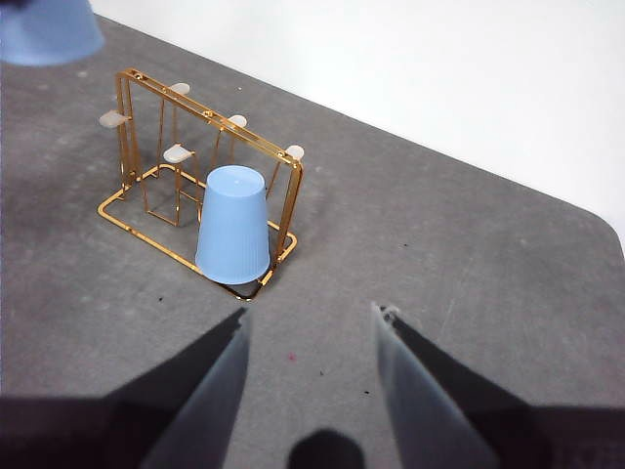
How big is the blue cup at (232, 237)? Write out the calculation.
Real size ≈ 12.9 cm
Edge pixels: (232, 165), (232, 283)
Size in the image = 283 − 165 = 118 px
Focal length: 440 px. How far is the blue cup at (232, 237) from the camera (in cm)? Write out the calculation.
Depth = focal length × real size ÷ size in the image = 440 × 12.9 ÷ 118 = 48.1 cm
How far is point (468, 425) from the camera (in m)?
0.075
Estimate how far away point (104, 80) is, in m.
0.727
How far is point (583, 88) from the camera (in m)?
0.703
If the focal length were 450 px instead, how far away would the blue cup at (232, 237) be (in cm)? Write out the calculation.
Depth = focal length × real size ÷ size in the image = 450 × 12.9 ÷ 118 = 49.2 cm
